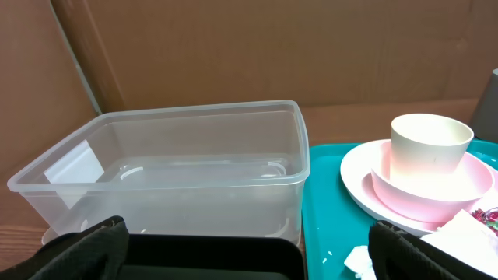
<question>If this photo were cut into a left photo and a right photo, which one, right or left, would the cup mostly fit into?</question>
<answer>right</answer>
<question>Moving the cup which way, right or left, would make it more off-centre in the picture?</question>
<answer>right</answer>
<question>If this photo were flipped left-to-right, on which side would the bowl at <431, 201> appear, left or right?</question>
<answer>left</answer>
